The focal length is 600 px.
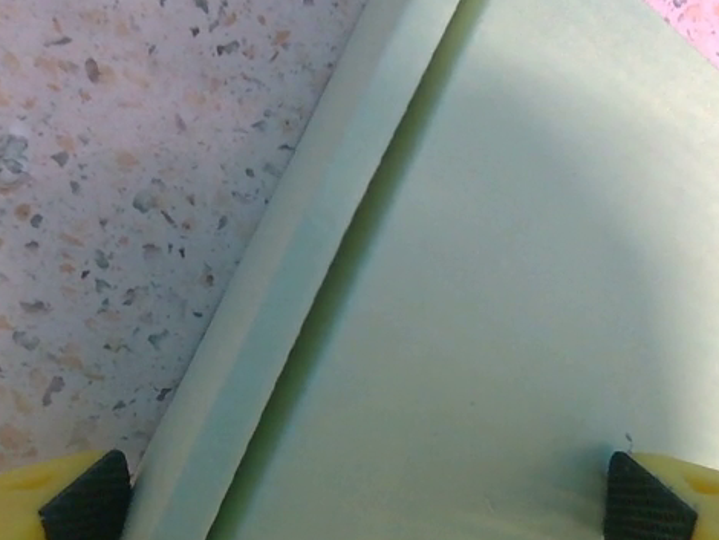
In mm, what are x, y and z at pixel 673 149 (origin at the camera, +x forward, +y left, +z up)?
(90, -48, 18)

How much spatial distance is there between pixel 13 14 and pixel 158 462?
0.232ft

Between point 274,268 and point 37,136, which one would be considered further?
point 37,136

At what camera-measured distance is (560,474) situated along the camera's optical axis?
88mm

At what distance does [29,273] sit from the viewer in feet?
0.305

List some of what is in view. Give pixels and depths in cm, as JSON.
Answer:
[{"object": "box", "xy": [525, 282], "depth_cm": 8.2}]

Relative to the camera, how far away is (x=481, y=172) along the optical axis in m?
0.078

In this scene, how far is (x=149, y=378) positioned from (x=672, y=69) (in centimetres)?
9.7

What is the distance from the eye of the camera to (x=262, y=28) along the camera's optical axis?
0.103 metres

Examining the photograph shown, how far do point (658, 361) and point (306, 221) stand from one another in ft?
0.197

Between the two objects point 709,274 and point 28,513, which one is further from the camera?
point 709,274

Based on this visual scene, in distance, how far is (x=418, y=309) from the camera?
0.078 m

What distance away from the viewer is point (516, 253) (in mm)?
81

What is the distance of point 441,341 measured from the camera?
8.0cm

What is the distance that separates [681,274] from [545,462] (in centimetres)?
3.6

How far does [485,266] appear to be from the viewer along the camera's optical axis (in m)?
0.080

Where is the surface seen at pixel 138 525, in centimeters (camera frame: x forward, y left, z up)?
(7.7, 2.9, -3.3)
